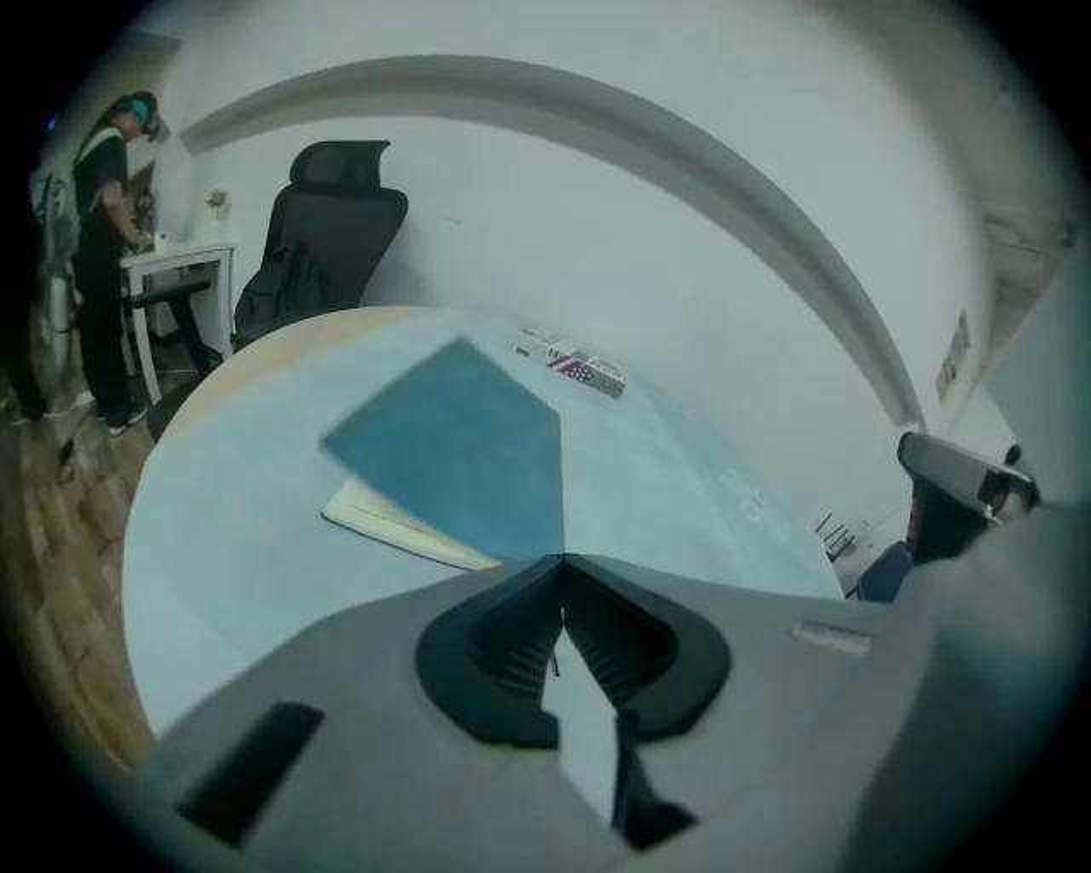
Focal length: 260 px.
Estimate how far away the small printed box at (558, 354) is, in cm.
51.8
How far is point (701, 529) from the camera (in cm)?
26.4
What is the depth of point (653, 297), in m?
0.760
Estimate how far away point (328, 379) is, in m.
0.222
